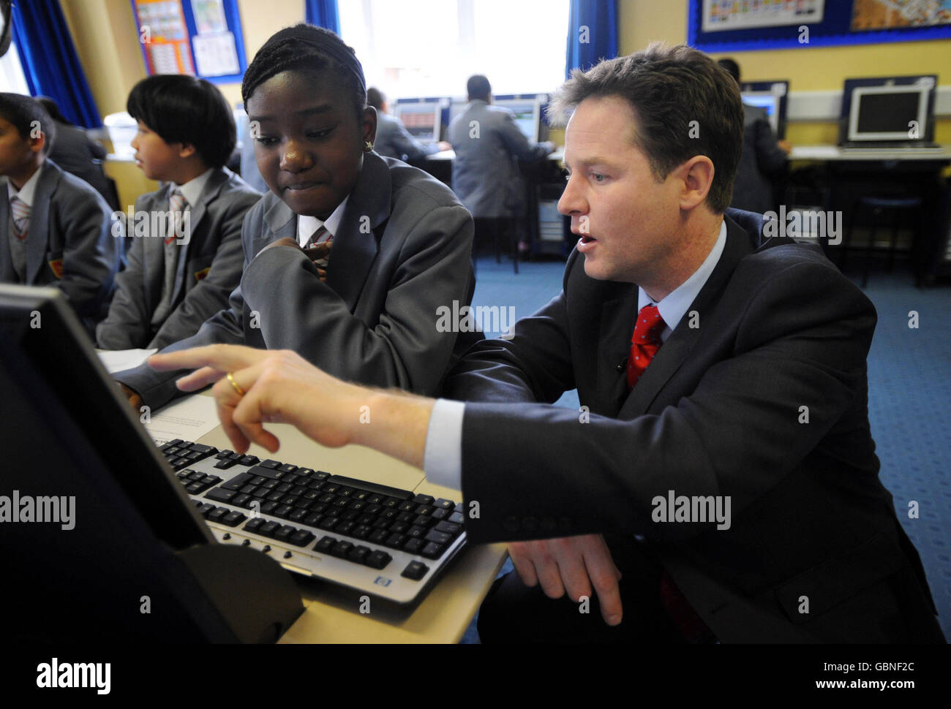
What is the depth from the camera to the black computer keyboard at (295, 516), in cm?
72.3
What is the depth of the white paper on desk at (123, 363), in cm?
139.8
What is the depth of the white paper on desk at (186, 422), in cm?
108.3
